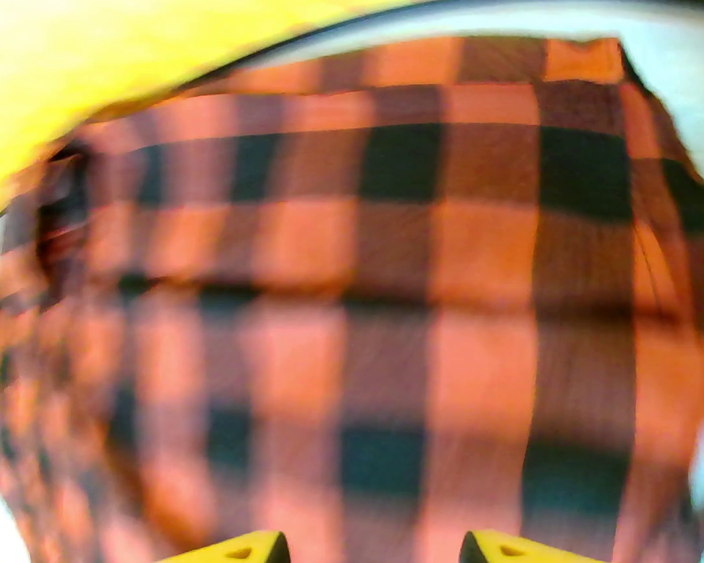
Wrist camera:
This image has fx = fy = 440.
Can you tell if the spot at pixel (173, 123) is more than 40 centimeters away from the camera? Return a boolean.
False
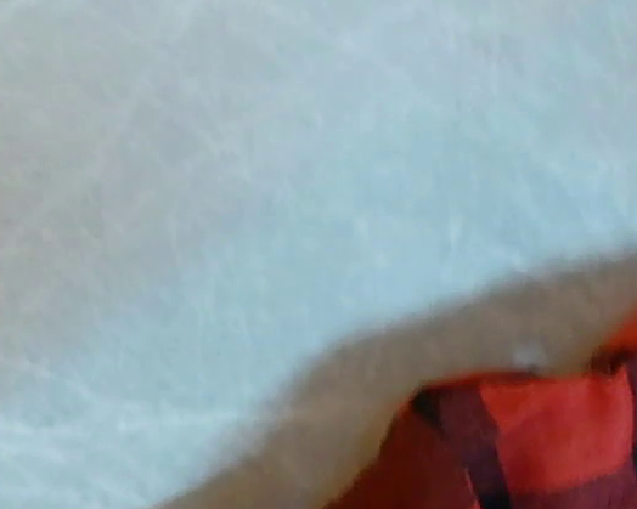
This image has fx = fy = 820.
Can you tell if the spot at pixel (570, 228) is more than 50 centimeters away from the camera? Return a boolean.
False
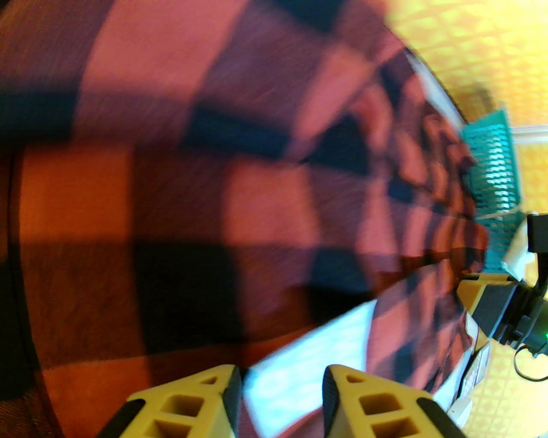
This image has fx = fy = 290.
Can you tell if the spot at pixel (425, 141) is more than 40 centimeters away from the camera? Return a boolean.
False
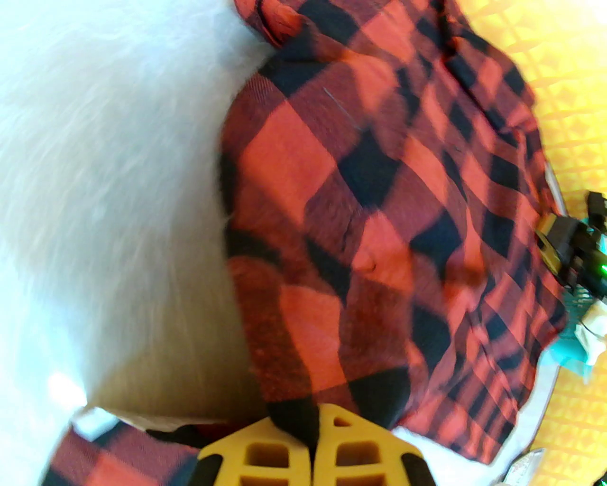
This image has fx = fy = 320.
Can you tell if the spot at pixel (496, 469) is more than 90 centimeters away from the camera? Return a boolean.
False
